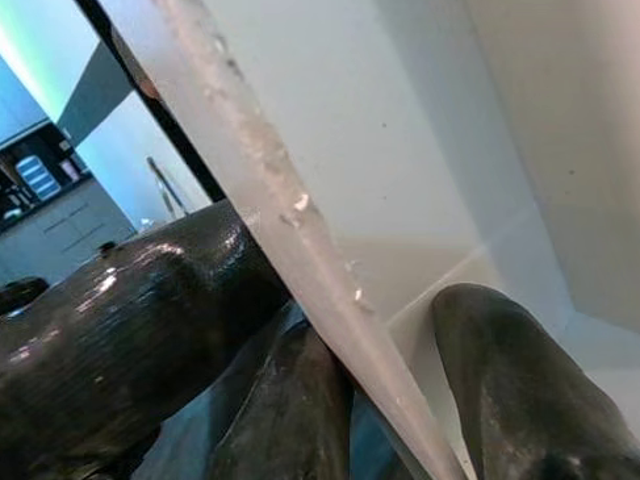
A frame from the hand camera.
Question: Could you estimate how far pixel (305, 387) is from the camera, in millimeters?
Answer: 67

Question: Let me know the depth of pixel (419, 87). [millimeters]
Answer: 111

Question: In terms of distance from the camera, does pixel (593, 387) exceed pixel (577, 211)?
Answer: No.

